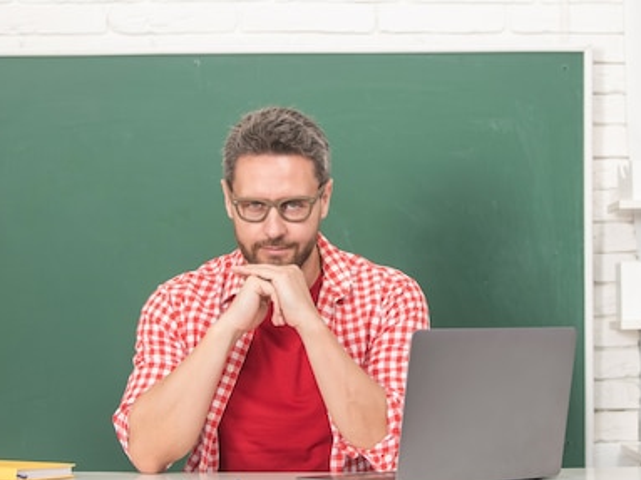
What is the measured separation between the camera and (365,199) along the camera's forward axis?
3073 millimetres

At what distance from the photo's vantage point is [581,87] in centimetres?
306

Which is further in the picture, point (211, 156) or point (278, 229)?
point (211, 156)

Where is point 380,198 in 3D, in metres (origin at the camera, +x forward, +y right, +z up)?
(3.07, 0.15, 0.10)

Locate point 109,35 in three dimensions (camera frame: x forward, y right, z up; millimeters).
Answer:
(3160, -521, 506)

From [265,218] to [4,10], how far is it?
1.16 meters

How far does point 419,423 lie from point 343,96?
130 cm

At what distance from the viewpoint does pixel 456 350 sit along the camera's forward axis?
6.38 ft

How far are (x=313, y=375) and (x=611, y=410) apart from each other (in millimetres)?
989

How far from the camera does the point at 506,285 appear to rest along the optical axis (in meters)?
3.06

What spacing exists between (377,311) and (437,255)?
58 centimetres

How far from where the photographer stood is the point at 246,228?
242 centimetres

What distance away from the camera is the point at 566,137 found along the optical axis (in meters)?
3.06

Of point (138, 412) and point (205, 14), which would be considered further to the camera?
point (205, 14)

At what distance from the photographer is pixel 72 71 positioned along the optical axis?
10.2 ft

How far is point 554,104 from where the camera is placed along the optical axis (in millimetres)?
3063

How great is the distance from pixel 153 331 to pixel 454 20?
1.21m

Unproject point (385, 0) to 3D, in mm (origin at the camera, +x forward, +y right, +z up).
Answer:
(3136, 163, 596)

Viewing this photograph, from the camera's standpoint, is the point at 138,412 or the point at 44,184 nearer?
the point at 138,412

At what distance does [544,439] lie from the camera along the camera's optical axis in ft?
6.95

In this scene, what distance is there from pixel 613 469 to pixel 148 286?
1248mm
